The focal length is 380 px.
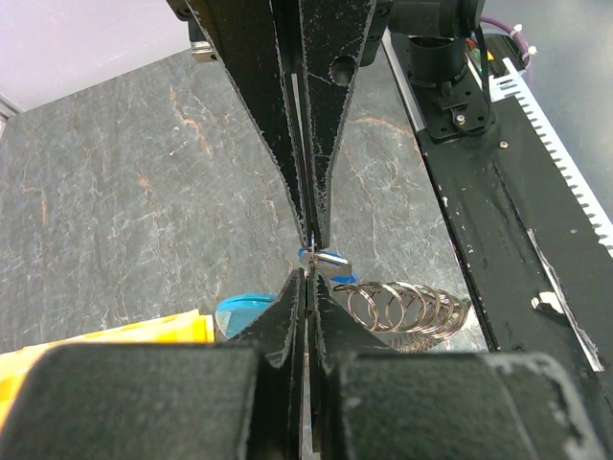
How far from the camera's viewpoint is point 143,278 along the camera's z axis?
0.45 m

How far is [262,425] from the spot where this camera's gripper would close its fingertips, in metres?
0.11

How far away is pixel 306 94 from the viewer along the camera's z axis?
0.12 meters

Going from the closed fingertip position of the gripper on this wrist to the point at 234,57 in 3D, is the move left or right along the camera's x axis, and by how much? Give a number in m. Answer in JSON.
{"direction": "left", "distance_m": 0.020}

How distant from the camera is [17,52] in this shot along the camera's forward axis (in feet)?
2.17

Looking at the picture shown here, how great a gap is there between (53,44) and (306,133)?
0.76 m

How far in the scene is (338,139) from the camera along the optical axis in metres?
0.13

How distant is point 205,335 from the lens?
1.259 feet

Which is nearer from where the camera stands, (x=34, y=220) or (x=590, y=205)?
(x=590, y=205)

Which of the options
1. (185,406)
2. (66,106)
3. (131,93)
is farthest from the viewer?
(66,106)

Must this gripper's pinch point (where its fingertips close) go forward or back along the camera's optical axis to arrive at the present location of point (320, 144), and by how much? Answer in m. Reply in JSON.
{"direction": "back", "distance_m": 0.021}

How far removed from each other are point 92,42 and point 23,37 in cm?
10.7

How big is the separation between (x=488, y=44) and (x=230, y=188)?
0.36 metres

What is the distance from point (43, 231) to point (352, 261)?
460 mm

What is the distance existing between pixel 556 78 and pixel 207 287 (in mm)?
450

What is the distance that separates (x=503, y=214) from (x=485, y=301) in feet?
0.29

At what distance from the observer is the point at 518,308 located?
1.050 feet

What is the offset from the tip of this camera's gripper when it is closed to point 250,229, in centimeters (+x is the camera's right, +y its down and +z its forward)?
(-7.0, -2.1, 28.8)

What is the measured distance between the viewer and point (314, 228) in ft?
0.51

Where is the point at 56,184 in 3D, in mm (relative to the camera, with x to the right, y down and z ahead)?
(-398, -73, 580)

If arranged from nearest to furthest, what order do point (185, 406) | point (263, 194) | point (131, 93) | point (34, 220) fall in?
point (185, 406)
point (263, 194)
point (34, 220)
point (131, 93)

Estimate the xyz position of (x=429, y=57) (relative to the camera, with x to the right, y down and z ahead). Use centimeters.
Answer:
(12.7, -18.6, 40.1)

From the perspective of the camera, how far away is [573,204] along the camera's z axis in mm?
342

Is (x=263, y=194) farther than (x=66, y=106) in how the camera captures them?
No

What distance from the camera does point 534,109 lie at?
0.40m

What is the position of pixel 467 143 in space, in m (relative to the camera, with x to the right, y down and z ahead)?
(0.168, -0.095, 0.403)
